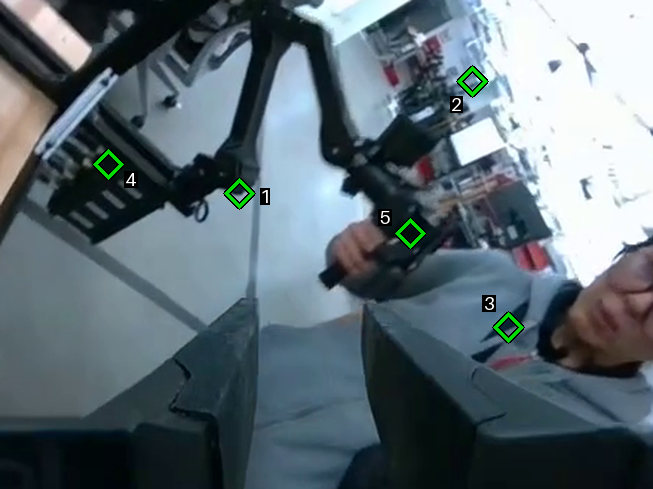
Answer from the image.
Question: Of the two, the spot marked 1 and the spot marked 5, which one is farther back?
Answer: the spot marked 1

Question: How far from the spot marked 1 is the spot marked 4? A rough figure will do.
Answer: roughly 22 cm

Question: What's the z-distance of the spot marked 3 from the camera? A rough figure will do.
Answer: roughly 64 cm

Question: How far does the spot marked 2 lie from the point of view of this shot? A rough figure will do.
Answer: roughly 517 cm

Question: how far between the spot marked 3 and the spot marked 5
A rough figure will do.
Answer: roughly 17 cm

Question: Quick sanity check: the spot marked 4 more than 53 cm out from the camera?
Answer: yes

